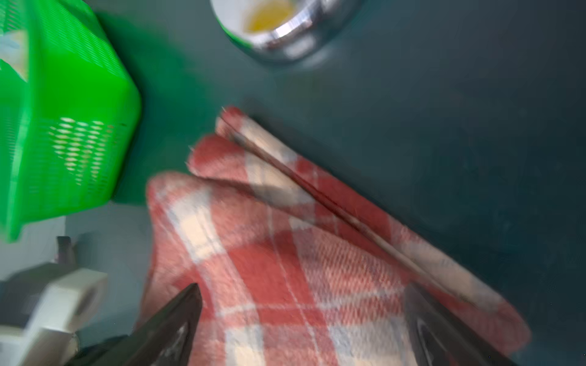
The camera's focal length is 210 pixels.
The lateral move that lines the hand up with the green basket @ column 63, row 142 is 26.2 centimetres left.
For the jaws to point directly at the green basket @ column 63, row 142, the camera frame direction is up.
Looking down the gripper's axis, the fingertips are behind the green basket @ column 63, row 142 by 15.9 centimetres.
